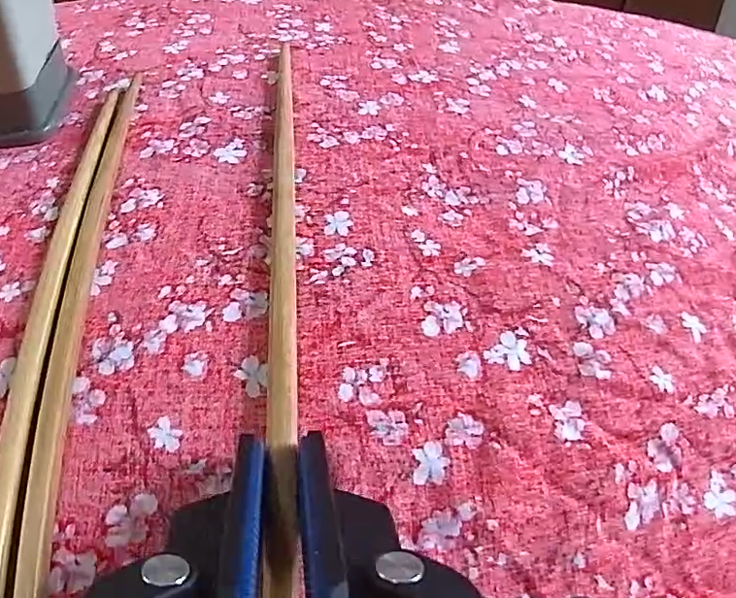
Pixel [320, 83] is at a depth of 23.4 centimeters.
The depth of pixel [529, 582] is 11.4 centimeters.
In this image, pixel [635, 260] is behind pixel [306, 372] by roughly 3.9 centimeters.
Of pixel [525, 158] and pixel [524, 334], nearest the camera position is pixel [524, 334].
The photo places pixel [271, 591] at a depth of 10.7 centimeters.
